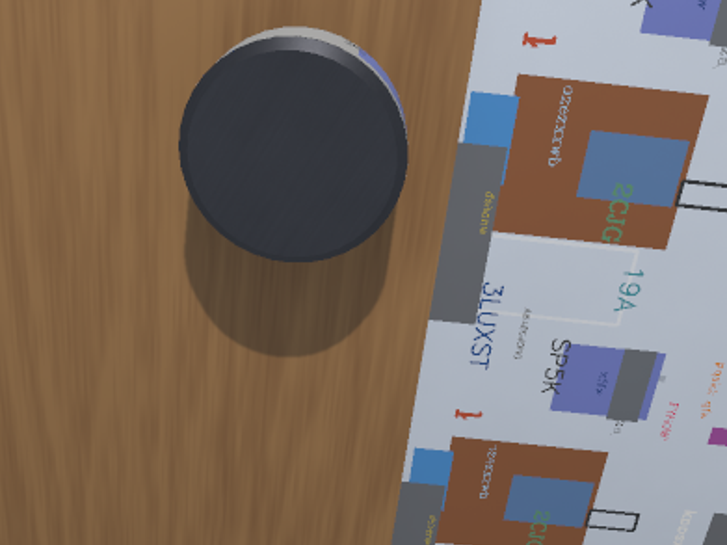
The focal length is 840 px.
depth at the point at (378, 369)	15.1 in.
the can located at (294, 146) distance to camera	12.2 in.
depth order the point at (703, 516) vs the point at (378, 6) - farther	The point at (703, 516).
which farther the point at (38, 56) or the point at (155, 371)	The point at (155, 371).
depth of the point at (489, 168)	13.7 in.
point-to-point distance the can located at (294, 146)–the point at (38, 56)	4.4 in.
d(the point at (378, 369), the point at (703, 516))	7.2 in.
